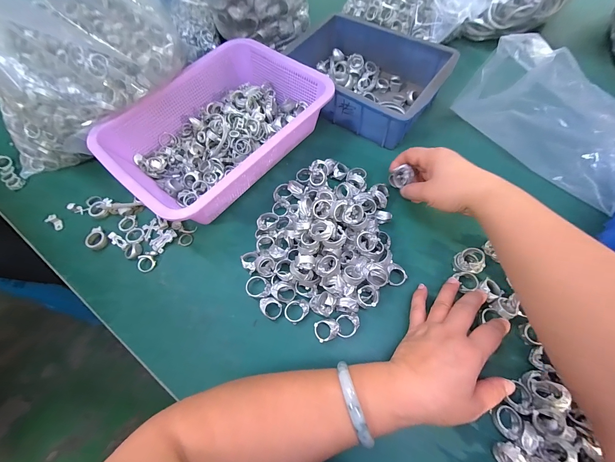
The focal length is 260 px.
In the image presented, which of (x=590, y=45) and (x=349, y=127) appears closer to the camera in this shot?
(x=349, y=127)

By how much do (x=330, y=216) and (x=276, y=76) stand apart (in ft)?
0.899

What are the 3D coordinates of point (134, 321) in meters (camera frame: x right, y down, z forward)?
(-0.212, 0.110, 0.321)

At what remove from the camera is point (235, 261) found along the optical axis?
0.345m

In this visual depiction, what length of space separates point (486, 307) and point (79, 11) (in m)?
0.643

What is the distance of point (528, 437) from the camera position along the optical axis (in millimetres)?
234

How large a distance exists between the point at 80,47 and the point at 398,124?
0.432 m

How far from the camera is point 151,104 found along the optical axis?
15.35 inches

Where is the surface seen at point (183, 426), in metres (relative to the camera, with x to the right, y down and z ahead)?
(-0.100, 0.157, 0.211)

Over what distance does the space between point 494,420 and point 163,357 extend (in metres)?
0.354

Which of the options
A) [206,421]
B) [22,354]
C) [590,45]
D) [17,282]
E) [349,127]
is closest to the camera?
[206,421]

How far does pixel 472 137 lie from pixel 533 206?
0.238 m

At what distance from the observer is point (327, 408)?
0.731 ft

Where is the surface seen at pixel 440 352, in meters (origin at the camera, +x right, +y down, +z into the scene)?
(0.120, 0.110, 0.238)

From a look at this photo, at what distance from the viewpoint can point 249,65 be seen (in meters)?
0.453

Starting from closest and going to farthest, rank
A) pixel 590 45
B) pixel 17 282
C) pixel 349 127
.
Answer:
pixel 349 127
pixel 590 45
pixel 17 282

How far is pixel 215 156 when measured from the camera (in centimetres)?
39.0

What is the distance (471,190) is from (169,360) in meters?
0.379

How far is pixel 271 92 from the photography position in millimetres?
434

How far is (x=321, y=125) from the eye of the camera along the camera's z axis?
0.440 meters

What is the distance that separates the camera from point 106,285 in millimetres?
343

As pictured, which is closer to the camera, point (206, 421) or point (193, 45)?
point (206, 421)

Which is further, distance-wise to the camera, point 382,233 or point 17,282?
point 17,282
